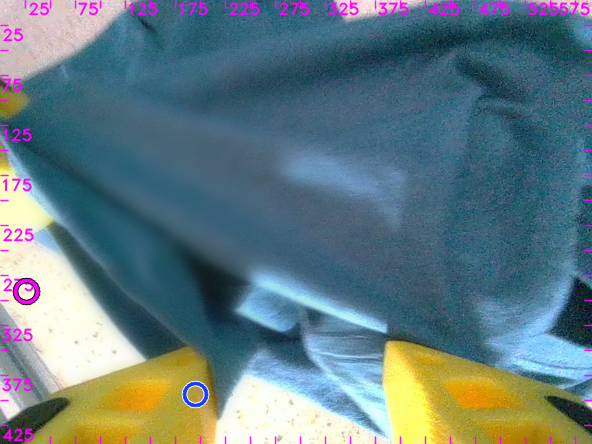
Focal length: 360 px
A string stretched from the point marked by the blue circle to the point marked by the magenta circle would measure 22 centimetres.
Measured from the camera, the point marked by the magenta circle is 23 centimetres away.
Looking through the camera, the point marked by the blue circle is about 7 centimetres away.
